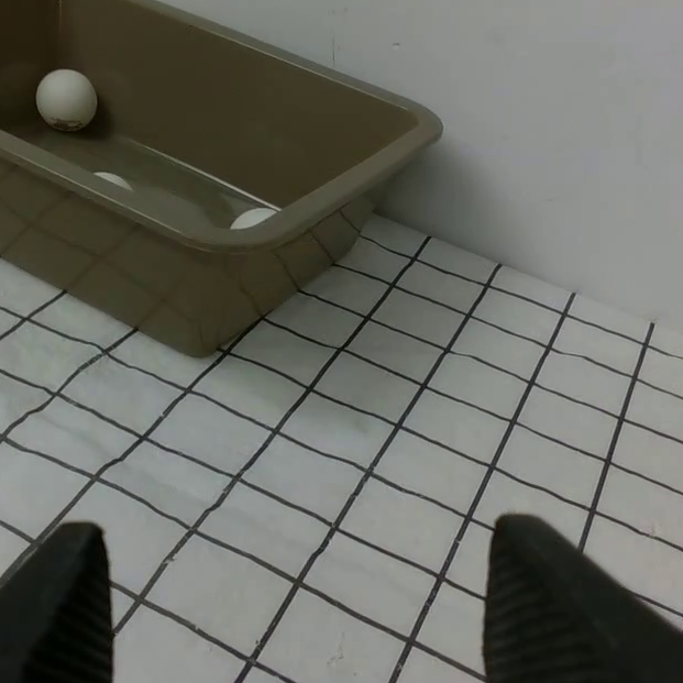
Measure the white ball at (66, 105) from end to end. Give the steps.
Actual span ≈ 3.9 cm
Opposite edges: (66, 69), (66, 130)
Apparent span = 130 − 69 = 61 px
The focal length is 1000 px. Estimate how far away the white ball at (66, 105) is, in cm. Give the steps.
Distance from the camera = focal length × actual span ÷ apparent span = 1000 × 3.9 ÷ 61 = 63.9 cm
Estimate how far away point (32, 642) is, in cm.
8.8
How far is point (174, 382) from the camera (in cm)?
48.3
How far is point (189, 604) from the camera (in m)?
0.376
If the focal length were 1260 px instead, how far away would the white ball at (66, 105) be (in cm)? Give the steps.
Distance from the camera = focal length × actual span ÷ apparent span = 1260 × 3.9 ÷ 61 = 80.6 cm
